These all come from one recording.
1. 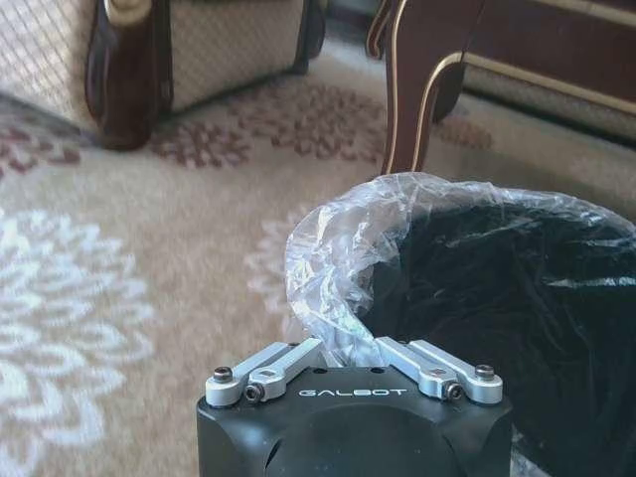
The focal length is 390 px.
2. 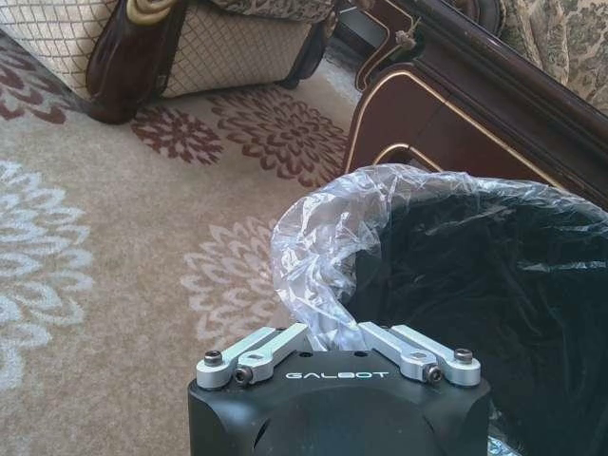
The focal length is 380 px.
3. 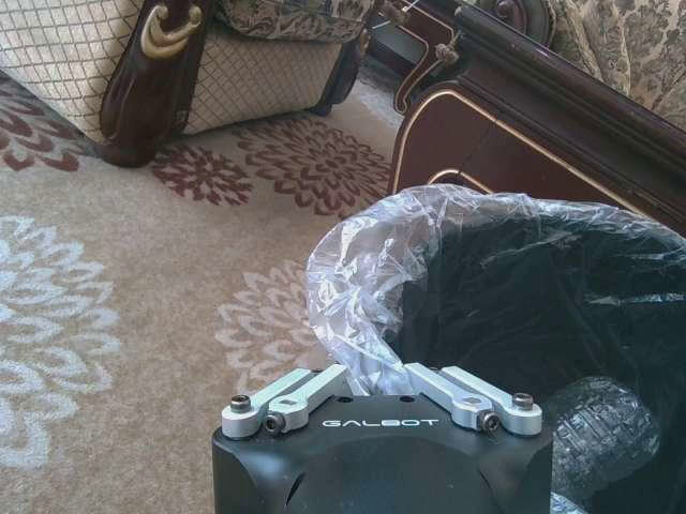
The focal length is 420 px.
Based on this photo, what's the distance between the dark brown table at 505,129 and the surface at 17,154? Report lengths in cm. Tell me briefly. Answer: 79.2cm or so.
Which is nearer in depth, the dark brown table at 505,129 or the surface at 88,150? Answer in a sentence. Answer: The dark brown table at 505,129 is closer.
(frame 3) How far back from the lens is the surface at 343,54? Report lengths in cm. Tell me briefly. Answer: 129.6cm or so.
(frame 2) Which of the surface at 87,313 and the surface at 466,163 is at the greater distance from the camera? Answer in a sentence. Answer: The surface at 466,163 is the more distant one.
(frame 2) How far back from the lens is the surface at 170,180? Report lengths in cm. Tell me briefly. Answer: Approximately 76.4cm.
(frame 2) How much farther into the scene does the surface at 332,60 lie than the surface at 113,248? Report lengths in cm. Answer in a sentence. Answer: The surface at 332,60 sits 149.2cm further back.
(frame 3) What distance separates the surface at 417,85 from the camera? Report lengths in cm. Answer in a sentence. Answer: It's roughly 188.5cm from the lens.
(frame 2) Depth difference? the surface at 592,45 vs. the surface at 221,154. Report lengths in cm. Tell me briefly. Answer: Looks like 90.3cm.
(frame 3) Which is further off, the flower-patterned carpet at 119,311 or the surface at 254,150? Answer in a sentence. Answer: I think the surface at 254,150.
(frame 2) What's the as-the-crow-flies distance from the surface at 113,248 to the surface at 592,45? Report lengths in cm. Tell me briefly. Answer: approx 230.9cm
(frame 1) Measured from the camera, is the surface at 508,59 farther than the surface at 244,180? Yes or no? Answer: no
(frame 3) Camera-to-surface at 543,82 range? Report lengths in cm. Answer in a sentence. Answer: The surface at 543,82 sits about 54.5cm away.
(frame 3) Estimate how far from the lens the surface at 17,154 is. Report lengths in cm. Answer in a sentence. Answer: The depth is 70.8cm.
